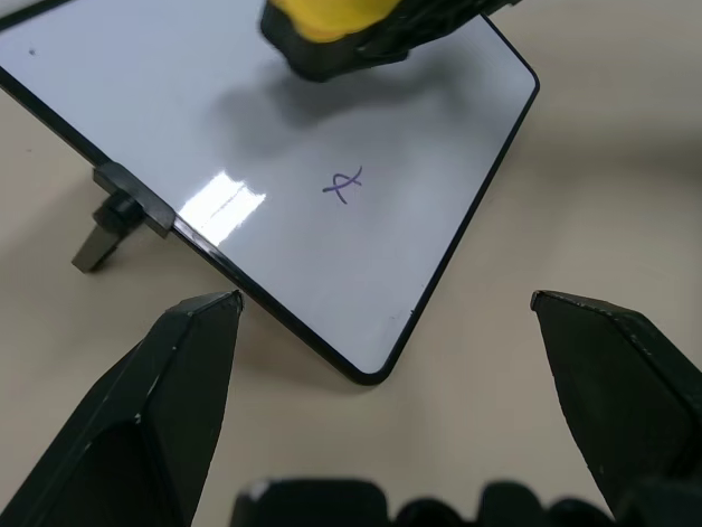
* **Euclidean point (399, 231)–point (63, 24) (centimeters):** 16.0
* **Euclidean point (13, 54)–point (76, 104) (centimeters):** 2.3
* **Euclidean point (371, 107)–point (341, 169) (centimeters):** 4.6
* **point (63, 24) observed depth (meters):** 0.162
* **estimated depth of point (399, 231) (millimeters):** 219
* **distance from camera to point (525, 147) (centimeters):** 29.5
